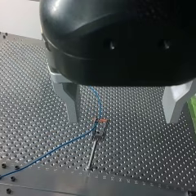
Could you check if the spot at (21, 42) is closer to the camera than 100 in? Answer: Yes
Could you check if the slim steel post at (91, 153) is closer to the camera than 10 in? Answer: No
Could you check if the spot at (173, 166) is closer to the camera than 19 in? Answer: No
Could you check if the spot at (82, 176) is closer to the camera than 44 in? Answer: Yes
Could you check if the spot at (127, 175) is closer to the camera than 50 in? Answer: Yes
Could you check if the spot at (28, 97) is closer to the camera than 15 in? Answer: No
